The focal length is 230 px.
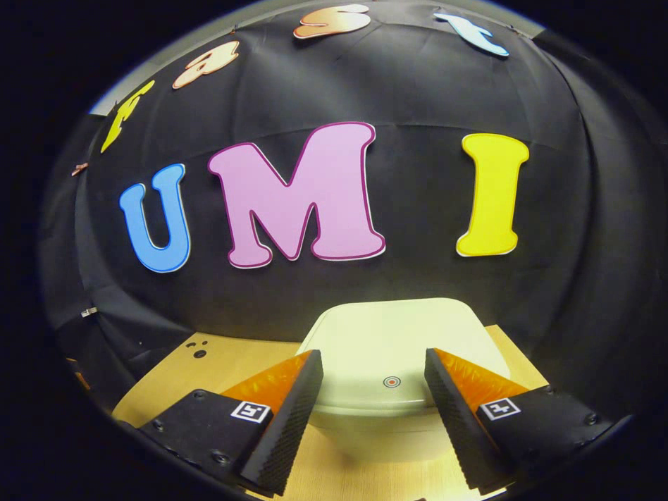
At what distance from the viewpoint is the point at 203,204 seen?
44.4 cm

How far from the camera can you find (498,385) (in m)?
0.07

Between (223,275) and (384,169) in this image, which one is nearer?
(384,169)

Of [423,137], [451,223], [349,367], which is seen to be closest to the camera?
[349,367]

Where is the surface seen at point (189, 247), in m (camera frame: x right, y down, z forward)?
(-0.370, -0.012, 0.488)

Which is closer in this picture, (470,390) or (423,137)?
(470,390)

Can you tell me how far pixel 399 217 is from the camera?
40.8cm

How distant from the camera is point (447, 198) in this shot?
38.0 centimetres

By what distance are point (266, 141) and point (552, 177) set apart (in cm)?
64.1

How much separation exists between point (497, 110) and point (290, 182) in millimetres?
463

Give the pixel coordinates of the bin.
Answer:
[405, 335]

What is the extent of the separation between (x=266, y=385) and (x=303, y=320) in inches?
19.48

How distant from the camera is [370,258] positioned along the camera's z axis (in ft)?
1.48

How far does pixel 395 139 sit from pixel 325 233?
0.800 feet

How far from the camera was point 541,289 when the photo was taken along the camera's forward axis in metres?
0.42

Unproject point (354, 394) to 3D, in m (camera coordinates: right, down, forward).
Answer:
(0.010, 0.124, 0.139)

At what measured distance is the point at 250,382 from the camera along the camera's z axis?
9.5 cm

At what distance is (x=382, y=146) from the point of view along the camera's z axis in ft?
1.19

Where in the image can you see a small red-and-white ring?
(392, 382)
